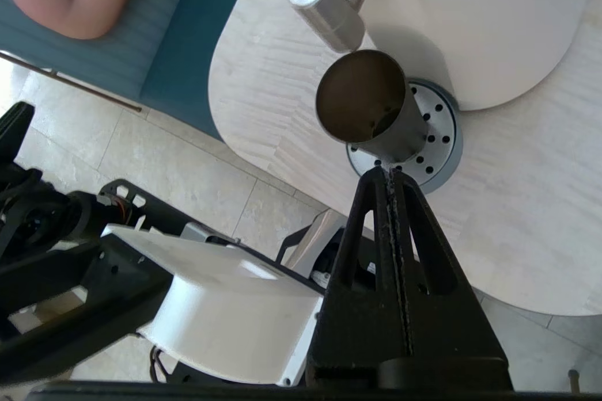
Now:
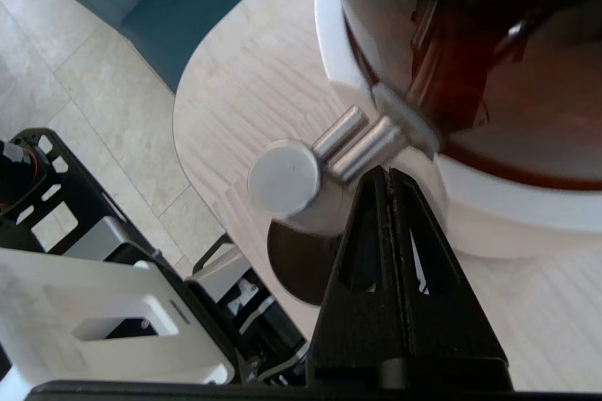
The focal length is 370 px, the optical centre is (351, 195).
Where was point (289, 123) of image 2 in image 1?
[304, 80]
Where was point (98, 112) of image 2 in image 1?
[143, 187]
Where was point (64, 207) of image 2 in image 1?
[154, 231]
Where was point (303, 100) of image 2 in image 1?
[308, 58]
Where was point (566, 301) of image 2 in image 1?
[574, 113]
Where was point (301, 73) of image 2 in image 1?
[299, 40]
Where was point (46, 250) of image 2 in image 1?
hidden
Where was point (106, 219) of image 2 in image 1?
[188, 225]
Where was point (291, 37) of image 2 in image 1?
[281, 17]
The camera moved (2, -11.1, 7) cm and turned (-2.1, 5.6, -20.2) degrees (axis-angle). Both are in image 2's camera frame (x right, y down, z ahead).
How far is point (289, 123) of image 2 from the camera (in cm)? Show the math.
In image 1: (304, 80)
Lens distortion: small
Without the rotation = (304, 80) rotated by (2.1, -5.6, 20.2) degrees = (313, 48)
Parallax in y = 48 - 123 = -75 px
Pixels from centre = 48 - 195 = -147 px
Depth = (focal length × move down - pixels from centre × move ahead) / parallax = (370 × (-11.1) - (-147) × 7) / (-75) = (-4107 - (-1029)) / (-75) = -3078 / (-75) = 41.0 cm
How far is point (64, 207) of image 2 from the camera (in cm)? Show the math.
In image 1: (154, 231)
Lens distortion: small
Without the rotation = (154, 231) rotated by (2.1, -5.6, 20.2) degrees = (107, 138)
Parallax in y = 138 - 207 = -69 px
Pixels from centre = 138 - 195 = -57 px
Depth = (focal length × move down - pixels from centre × move ahead) / parallax = (370 × (-11.1) - (-57) × 7) / (-69) = (-4107 - (-399)) / (-69) = -3708 / (-69) = 53.7 cm
